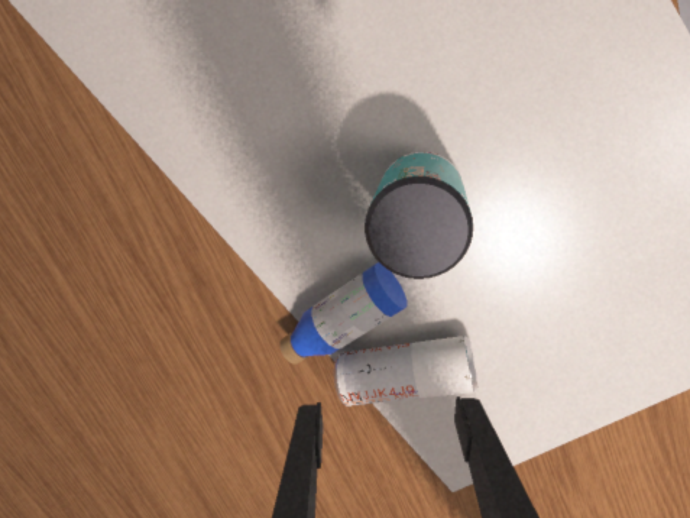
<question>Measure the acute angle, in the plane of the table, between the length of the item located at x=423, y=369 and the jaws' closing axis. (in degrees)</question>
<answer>12°.</answer>
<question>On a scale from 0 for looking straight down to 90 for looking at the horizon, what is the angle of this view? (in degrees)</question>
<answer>24°.</answer>
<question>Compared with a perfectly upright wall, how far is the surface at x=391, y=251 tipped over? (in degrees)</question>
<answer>90°.</answer>
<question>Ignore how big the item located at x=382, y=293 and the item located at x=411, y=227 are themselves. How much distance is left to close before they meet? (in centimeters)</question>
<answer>3.6 cm.</answer>
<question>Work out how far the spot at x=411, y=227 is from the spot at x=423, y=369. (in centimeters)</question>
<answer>16.9 cm.</answer>
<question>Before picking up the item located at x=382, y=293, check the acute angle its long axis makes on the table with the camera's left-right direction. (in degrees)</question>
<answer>39°.</answer>
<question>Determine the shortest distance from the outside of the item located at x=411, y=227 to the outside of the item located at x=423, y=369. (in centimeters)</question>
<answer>10.3 cm.</answer>
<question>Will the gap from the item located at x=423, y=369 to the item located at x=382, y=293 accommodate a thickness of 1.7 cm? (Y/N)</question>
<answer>N.</answer>
